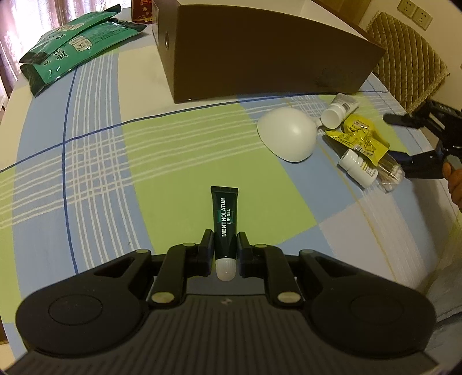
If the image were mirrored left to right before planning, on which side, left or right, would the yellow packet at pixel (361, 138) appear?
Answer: Left
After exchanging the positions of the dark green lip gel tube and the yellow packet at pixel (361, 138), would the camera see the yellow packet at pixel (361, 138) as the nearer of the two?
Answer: Yes
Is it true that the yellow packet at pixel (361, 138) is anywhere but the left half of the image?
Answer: Yes
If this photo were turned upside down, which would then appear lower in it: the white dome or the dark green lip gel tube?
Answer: The white dome
